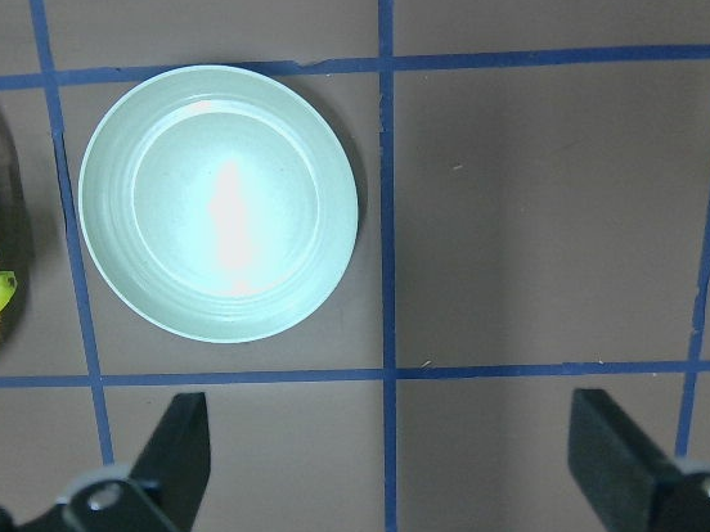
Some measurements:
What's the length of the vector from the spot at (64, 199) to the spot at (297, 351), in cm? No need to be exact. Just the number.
21
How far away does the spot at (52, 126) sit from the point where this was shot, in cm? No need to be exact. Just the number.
43
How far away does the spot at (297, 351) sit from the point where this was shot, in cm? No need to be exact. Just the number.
48
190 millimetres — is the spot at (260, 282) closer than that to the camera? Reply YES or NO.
NO
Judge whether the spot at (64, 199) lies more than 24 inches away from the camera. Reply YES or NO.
NO
